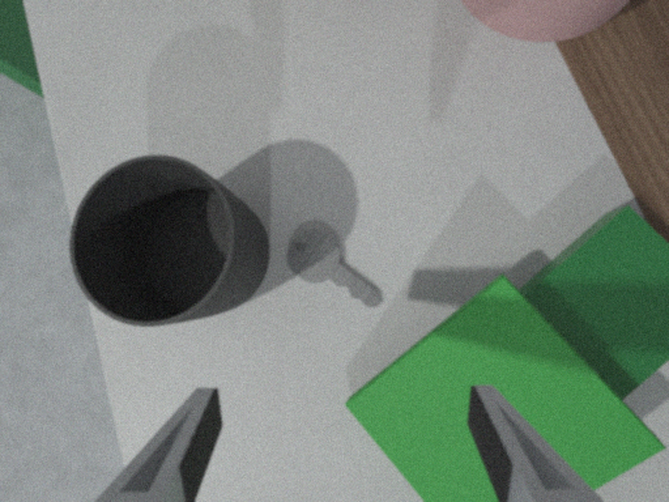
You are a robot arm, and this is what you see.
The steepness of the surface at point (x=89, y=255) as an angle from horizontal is 90°.
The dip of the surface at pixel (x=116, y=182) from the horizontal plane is 90°.
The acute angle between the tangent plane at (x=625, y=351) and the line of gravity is 90°.
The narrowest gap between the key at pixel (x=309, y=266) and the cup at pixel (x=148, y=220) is 0.7 cm.
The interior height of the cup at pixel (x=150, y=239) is 3.7 cm.
